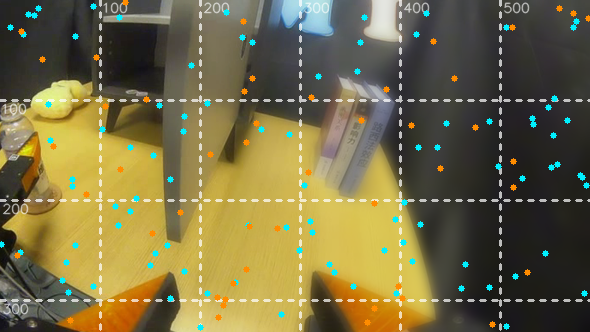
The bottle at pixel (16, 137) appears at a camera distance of 21.2 cm.
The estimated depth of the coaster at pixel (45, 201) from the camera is 29.7 cm.
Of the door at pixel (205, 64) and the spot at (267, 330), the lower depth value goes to the door at pixel (205, 64).
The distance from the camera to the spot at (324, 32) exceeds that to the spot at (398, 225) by 39.1 cm.
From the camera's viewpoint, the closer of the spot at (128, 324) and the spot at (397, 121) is the spot at (128, 324).
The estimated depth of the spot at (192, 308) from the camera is 27.7 cm.
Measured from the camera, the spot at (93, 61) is 39.2 cm away.
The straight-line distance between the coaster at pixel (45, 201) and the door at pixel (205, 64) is 37.7 cm.
